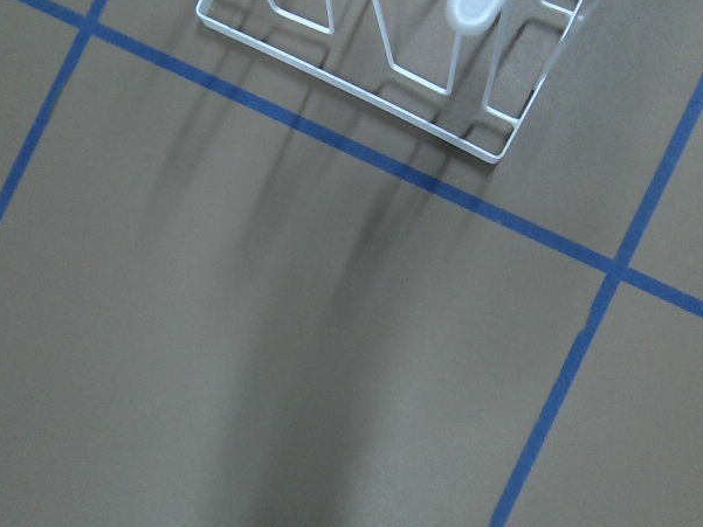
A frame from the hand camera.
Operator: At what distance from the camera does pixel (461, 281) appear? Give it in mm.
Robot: 358 mm
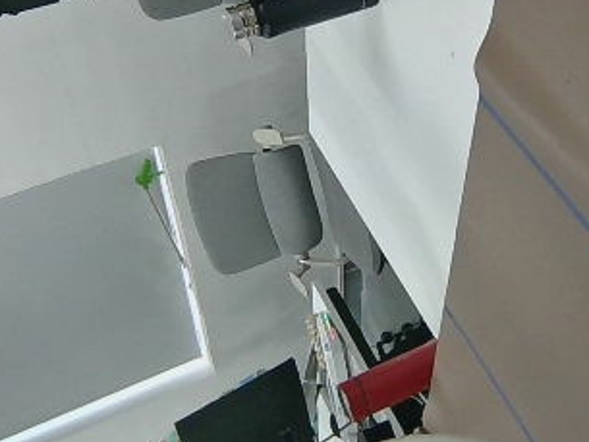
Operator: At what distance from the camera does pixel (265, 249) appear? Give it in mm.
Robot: 3317 mm
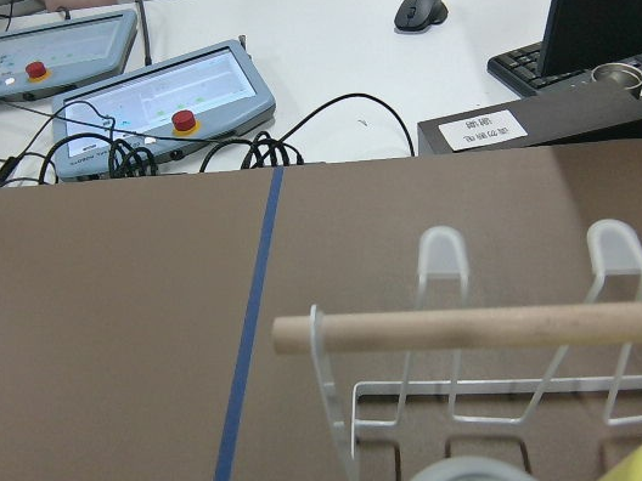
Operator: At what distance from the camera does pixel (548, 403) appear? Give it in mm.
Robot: 343 mm
